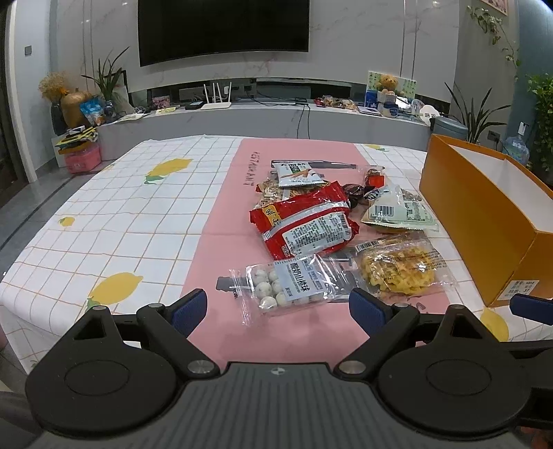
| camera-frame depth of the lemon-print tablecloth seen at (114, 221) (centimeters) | 35.2 |
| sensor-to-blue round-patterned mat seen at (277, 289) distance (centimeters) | Blue round-patterned mat not visible. |
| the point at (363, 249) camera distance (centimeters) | 28.5 |
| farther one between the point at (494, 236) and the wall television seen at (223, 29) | wall television seen at (223, 29) |
